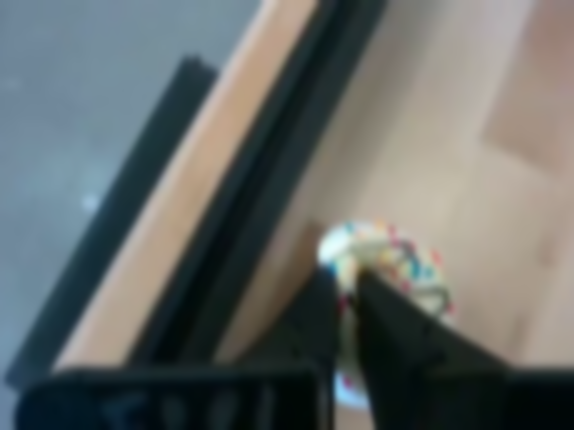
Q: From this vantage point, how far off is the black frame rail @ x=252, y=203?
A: 12.5 cm
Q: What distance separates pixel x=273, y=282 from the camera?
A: 13.5 cm
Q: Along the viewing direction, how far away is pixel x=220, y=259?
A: 12.3 cm
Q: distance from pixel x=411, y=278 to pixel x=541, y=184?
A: 7.5 cm
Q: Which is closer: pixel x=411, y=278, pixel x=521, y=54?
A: pixel x=411, y=278
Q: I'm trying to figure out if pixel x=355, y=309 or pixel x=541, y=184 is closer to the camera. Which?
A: pixel x=355, y=309
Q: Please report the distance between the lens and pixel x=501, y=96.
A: 14.8 cm
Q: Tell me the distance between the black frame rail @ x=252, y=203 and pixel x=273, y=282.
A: 3.0 cm
